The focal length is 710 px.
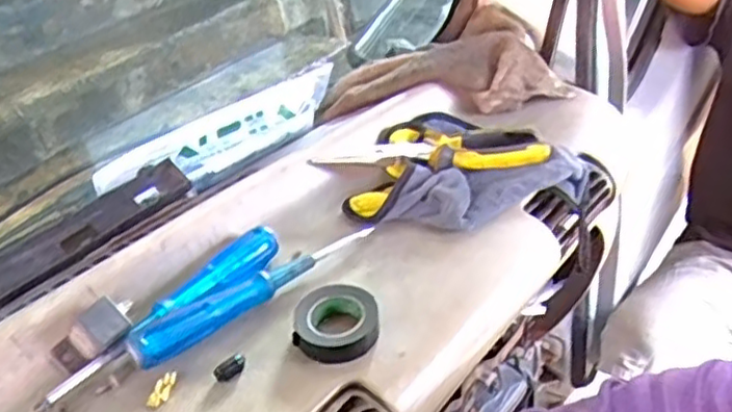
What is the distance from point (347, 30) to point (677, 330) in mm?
1583

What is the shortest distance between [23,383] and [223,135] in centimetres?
25.5

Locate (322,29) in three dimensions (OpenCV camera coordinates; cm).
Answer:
(-14.2, -57.9, 234.2)

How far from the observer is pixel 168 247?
20.41 inches

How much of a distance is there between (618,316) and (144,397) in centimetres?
79.4

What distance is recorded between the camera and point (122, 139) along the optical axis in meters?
2.07

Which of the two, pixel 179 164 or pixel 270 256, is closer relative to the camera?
pixel 270 256

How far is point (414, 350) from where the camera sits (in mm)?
470

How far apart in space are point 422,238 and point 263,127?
18.2 cm

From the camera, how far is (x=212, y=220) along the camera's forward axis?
1.767ft

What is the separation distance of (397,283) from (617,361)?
646 millimetres

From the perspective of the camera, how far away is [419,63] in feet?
2.14

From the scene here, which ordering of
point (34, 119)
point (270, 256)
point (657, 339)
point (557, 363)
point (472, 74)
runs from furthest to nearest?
point (34, 119), point (557, 363), point (657, 339), point (472, 74), point (270, 256)

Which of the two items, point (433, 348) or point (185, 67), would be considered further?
point (185, 67)

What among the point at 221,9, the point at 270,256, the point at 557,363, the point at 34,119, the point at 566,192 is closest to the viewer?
the point at 270,256

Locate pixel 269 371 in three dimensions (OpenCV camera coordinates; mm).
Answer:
(-61, 105, 453)

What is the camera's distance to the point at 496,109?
0.66 meters

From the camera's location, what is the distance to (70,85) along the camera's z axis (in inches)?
77.71

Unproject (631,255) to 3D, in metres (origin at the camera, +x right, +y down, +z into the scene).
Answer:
(0.469, 0.087, 1.258)

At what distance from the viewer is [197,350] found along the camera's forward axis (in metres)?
0.47

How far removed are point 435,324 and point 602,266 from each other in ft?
1.95

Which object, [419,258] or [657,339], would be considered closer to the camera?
[419,258]

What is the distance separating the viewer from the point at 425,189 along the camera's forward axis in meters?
0.56
